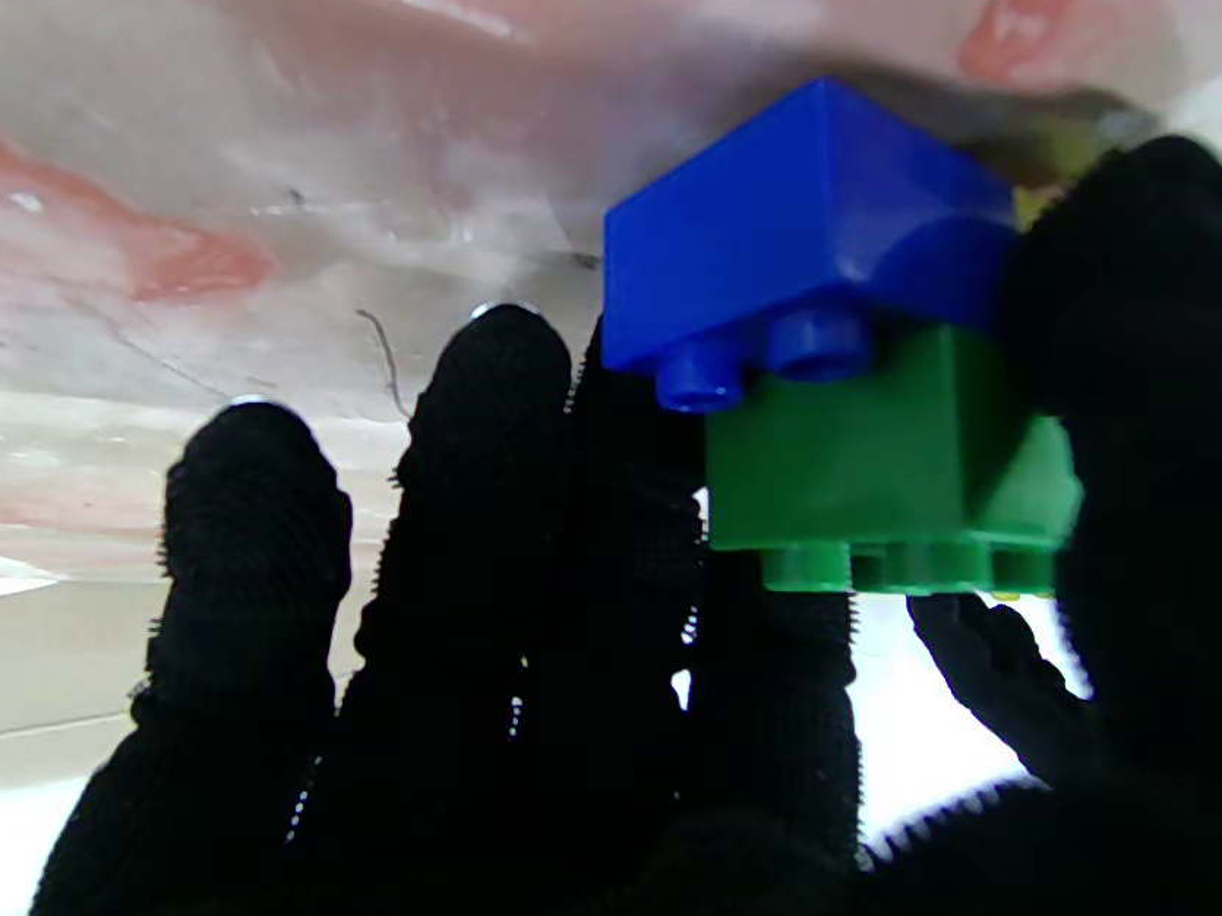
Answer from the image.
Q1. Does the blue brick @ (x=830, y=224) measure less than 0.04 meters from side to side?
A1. Yes

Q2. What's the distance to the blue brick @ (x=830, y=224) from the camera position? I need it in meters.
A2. 0.069 meters

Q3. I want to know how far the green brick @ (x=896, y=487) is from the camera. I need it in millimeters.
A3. 79 millimeters

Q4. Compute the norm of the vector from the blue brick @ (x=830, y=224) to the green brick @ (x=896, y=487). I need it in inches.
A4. 1.1 inches

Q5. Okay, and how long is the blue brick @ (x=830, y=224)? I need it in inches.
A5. 1.6 inches

